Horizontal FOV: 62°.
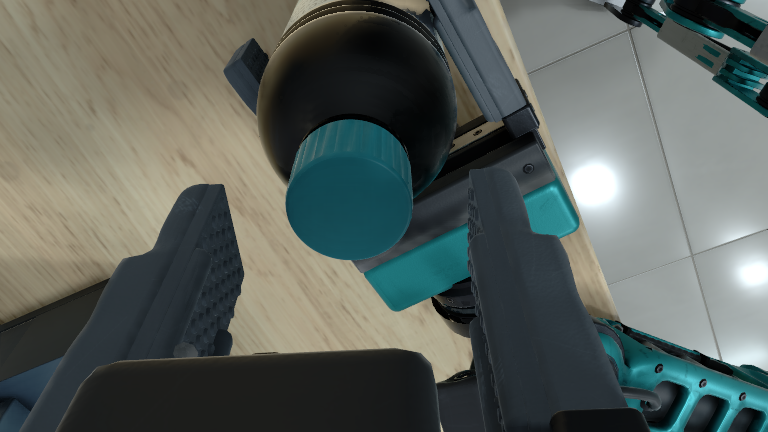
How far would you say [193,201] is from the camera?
0.14 metres

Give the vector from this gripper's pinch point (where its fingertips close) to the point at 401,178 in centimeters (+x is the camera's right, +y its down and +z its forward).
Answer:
(1.3, -1.1, -0.1)

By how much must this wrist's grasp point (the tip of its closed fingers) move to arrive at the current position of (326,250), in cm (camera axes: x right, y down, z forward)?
(-0.7, 0.7, 1.0)

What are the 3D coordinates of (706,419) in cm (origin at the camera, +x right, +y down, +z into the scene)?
(19.5, 12.3, 38.3)

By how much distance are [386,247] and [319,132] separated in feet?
0.12

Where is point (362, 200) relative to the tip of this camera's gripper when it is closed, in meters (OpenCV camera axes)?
(0.003, -0.006, 0.002)

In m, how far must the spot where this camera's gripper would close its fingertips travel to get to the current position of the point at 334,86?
0.04

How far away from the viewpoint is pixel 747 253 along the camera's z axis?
59.85 inches

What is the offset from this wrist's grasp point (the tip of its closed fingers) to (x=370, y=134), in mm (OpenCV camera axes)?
(5, -23, 5)

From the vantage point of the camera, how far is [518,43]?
1.25 meters

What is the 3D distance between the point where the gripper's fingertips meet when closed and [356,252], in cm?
1.3

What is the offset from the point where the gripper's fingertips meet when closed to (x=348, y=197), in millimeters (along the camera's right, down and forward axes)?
(-1, -7, 1)

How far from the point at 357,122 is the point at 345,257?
36 mm

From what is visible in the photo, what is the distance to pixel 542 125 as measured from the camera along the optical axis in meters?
0.37

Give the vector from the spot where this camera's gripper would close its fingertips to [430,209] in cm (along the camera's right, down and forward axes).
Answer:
(2.8, -0.5, 10.9)

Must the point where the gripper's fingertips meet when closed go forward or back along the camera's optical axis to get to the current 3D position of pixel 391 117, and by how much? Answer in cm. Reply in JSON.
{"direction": "forward", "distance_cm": 2.2}

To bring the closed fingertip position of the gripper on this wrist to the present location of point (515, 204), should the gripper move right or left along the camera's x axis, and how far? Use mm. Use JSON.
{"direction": "right", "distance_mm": 36}

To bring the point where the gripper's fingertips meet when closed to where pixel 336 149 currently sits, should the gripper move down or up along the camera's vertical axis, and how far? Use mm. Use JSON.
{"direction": "up", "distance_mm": 18}

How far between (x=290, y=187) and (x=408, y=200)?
0.03 metres

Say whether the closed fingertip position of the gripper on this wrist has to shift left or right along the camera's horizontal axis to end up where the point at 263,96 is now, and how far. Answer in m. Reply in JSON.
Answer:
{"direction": "left", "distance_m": 0.029}
